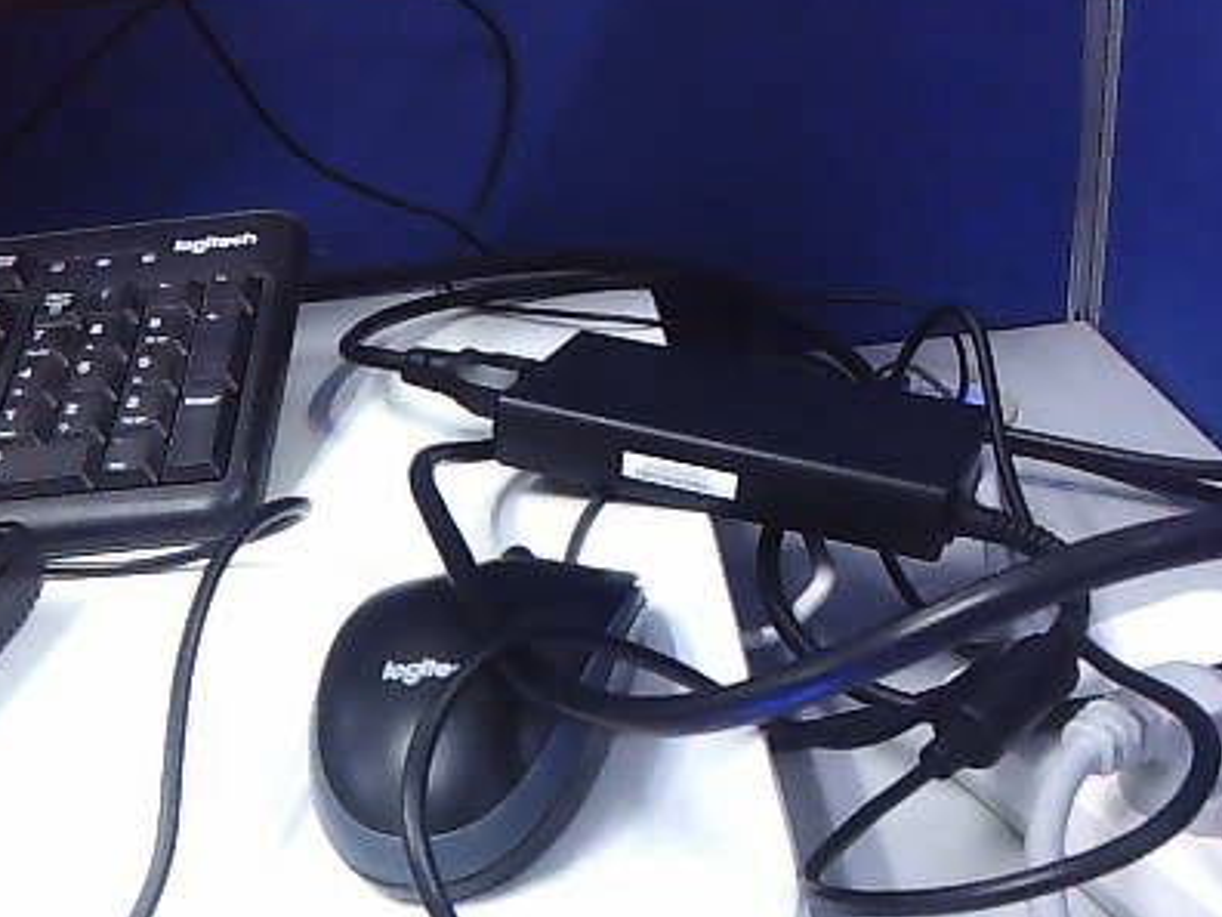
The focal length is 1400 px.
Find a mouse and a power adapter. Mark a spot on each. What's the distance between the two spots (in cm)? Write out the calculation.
Mouse: pixel (516, 767), depth ~ 25.5 cm
Power adapter: pixel (757, 436), depth ~ 37.7 cm
Difference in the image plane ~ 9.9 cm
Depth difference = 37.7 - 25.5 = 12.2 cm
Distance = sqrt(difference in the image plane**2 + depth difference**2) = sqrt(9.9**2 + 12.2**2) = 15.7 cm
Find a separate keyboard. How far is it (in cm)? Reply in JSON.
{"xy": [72, 387], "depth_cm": 43.6}
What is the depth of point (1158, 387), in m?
0.573
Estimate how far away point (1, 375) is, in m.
0.447
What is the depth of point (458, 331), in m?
0.544
